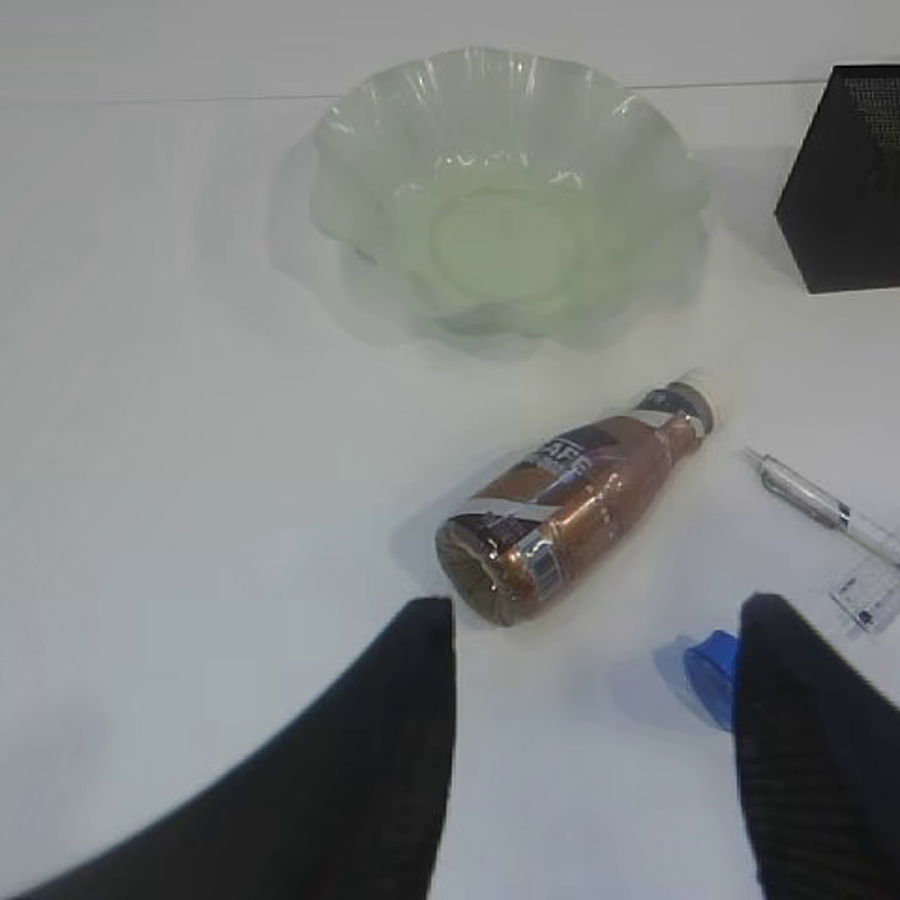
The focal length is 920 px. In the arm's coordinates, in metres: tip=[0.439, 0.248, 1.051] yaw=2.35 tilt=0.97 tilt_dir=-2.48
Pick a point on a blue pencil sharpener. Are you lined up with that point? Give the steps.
Blue pencil sharpener: pixel (711, 672)
Going straight down, the gripper lands: below the picture
Offset right in the picture: about 0.098 m
Offset up in the picture: about 0.090 m
Picture right, in the arm's axes = (cos(yaw), sin(yaw)) = (cos(2.35), sin(2.35)) = (-0.703, 0.711)
Picture up, in the arm's axes = (-sin(yaw), cos(yaw)) = (-0.711, -0.703)
Move = offset right * picture right + offset up * picture up = 0.098 * (-0.703, 0.711) + 0.090 * (-0.711, -0.703) = (-0.133, 0.006) m
New position = tip + move = (0.439, 0.248) + (-0.133, 0.006) = (0.306, 0.254) m
Length of the move = sqrt((-0.133)^2 + 0.006^2) = 0.133 m
Lined up (within 0.02 m)? 0.133 >= 0.02, so no
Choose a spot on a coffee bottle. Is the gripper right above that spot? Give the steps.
Coffee bottle: pixel (574, 499)
Going straight down, the gripper lands: below the picture
Offset right in the picture: about 0.034 m
Offset up in the picture: about 0.152 m
Picture right, in the arm's axes = (cos(yaw), sin(yaw)) = (cos(2.35), sin(2.35)) = (-0.703, 0.711)
Picture up, in the arm's axes = (-sin(yaw), cos(yaw)) = (-0.711, -0.703)
Move = offset right * picture right + offset up * picture up = 0.034 * (-0.703, 0.711) + 0.152 * (-0.711, -0.703) = (-0.132, -0.083) m
New position = tip + move = (0.439, 0.248) + (-0.132, -0.083) = (0.307, 0.165) m
Length of the move = sqrt((-0.132)^2 + (-0.083)^2) = 0.156 m
Lined up (within 0.02 m)? 0.156 >= 0.02, so no
